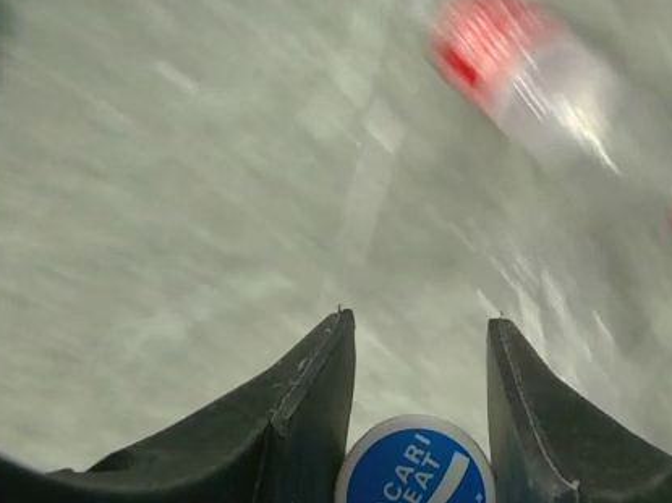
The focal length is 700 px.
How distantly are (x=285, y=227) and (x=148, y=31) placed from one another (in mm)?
207

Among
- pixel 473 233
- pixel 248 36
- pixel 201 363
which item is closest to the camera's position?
pixel 473 233

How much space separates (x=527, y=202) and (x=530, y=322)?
6.9 centimetres

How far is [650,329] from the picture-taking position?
34.7 centimetres

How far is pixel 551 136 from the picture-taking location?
1.202ft

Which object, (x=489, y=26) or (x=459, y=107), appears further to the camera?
(x=459, y=107)

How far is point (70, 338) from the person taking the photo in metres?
0.519

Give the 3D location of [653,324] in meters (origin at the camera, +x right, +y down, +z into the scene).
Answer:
(0.165, 0.038, 0.347)

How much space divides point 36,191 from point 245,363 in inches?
9.13

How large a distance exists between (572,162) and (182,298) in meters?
0.267

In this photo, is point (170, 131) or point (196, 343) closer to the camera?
point (196, 343)

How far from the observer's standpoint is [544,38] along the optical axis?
0.354m

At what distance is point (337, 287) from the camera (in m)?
0.435

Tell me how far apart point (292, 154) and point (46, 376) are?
0.232 metres

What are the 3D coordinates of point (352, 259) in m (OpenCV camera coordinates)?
(0.011, 0.005, 0.434)

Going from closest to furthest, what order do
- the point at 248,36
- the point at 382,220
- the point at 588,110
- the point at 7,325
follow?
the point at 588,110
the point at 382,220
the point at 248,36
the point at 7,325

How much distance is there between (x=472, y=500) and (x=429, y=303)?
0.934ft

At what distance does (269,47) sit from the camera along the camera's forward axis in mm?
499

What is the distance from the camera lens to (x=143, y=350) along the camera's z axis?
0.489 m

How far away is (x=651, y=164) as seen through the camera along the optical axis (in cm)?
36.4

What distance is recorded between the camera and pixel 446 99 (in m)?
0.430

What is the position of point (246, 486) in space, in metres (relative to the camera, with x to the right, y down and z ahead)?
(-0.009, 0.025, 0.077)

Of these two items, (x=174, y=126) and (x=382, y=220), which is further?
(x=174, y=126)
